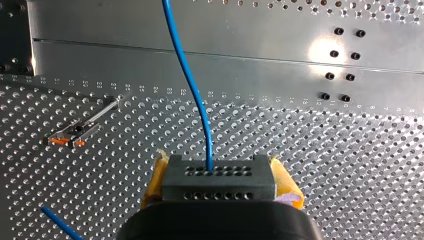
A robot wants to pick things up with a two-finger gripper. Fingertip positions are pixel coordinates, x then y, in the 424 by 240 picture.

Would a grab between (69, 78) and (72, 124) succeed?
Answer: No

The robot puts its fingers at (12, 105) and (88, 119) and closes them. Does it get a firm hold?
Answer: No

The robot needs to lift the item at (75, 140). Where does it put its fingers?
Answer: [[72, 110], [77, 153]]

